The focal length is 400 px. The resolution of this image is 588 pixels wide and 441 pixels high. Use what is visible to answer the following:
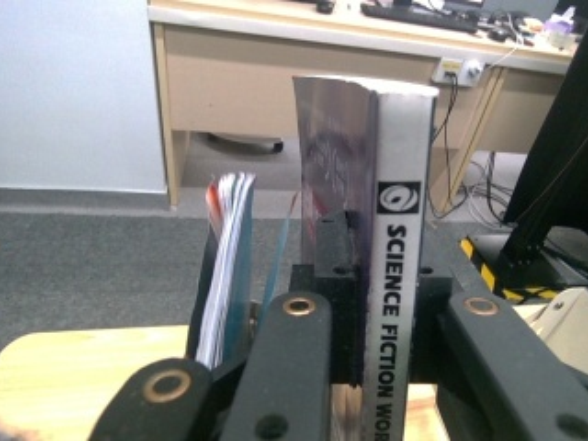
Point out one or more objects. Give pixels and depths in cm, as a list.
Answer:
- desk (302,63): 132.5 cm
- magazine (390,276): 6.8 cm

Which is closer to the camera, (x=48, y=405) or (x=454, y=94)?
(x=48, y=405)

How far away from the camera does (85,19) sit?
1.181 meters

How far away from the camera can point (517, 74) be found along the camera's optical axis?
142.5 centimetres

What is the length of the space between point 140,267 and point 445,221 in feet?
4.254

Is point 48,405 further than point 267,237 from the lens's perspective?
No

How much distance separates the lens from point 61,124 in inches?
54.15

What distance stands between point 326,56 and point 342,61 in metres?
0.060

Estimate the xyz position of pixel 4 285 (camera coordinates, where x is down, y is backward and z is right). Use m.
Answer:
(0.197, -1.261, -0.867)

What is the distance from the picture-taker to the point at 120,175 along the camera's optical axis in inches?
59.87

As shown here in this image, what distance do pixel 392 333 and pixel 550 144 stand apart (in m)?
1.548

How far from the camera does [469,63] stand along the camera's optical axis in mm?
1364

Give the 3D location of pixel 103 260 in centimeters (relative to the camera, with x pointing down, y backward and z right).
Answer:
(13.3, -138.2, -63.3)

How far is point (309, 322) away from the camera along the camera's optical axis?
69mm

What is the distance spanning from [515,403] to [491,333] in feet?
0.048

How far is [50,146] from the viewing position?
1423 millimetres

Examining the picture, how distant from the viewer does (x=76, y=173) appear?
150.1 centimetres

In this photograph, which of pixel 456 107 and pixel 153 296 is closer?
pixel 153 296
